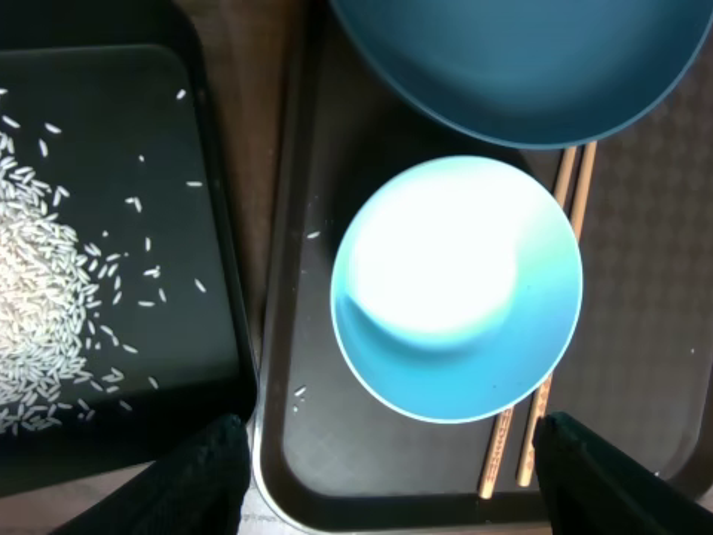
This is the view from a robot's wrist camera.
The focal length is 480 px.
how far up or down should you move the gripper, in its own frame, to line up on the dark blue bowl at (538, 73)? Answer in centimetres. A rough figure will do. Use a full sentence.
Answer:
In the tool frame, the vertical correction needed to align with the dark blue bowl at (538, 73) is 5 cm up.
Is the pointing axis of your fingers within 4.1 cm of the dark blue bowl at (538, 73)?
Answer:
no
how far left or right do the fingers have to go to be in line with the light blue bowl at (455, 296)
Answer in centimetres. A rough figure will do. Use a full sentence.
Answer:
In the left-right direction, the light blue bowl at (455, 296) is displaced from the claw by 4 cm right.
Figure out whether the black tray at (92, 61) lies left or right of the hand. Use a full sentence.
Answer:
The black tray at (92, 61) is positioned to the gripper's left.
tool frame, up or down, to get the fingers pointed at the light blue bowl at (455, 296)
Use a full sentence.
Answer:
To aim directly at the light blue bowl at (455, 296), the end effector must shift, in its own frame, down.
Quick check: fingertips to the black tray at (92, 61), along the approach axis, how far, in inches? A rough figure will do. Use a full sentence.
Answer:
The axial distance from the jaws to the black tray at (92, 61) is 6 in.
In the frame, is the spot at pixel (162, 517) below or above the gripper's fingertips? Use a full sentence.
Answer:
In the frame, the spot at pixel (162, 517) is below the gripper's fingertips.
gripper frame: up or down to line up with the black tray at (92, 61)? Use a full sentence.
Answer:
For pointing at the black tray at (92, 61), the required vertical shift in the tool frame is up.
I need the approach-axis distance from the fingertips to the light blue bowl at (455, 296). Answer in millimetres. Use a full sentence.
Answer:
Along where the gripper points, the separation between its tips and the light blue bowl at (455, 296) is 157 mm.
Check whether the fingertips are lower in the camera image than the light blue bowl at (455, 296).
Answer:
Yes.
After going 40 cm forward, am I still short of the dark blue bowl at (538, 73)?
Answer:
no
